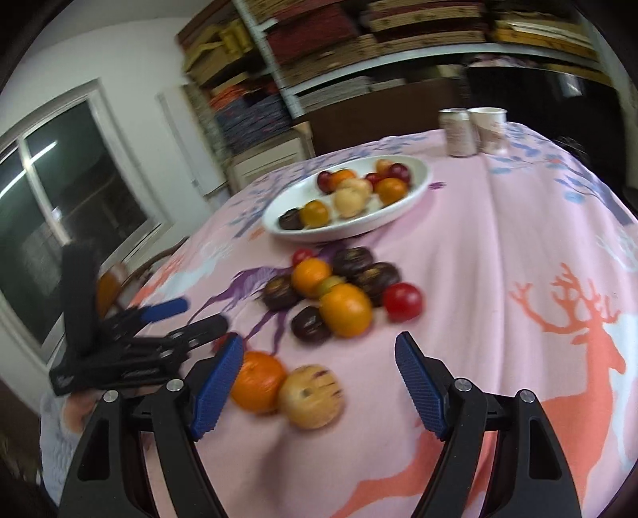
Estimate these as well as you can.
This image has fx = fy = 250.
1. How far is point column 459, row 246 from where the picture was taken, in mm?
209 millimetres.
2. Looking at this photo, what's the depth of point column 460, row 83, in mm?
727 millimetres.
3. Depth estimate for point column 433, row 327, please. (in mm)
161 millimetres.
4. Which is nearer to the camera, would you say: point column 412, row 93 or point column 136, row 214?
Point column 412, row 93.
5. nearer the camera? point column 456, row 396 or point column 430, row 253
Point column 456, row 396.
